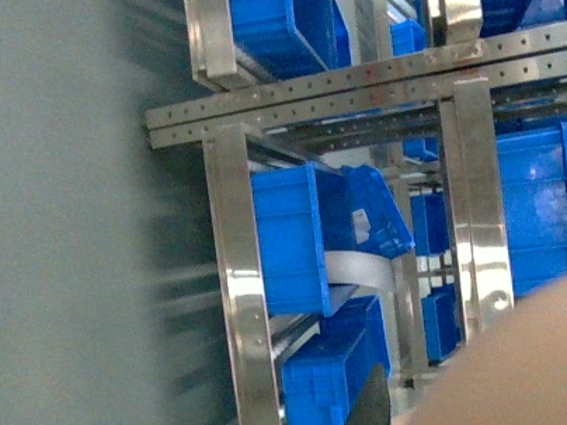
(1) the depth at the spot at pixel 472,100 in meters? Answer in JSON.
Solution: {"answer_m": 1.096}
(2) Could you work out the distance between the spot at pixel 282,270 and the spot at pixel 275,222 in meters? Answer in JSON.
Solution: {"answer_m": 0.109}
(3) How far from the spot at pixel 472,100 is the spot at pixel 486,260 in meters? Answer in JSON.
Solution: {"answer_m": 0.321}
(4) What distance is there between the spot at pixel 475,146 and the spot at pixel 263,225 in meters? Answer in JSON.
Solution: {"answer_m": 0.501}
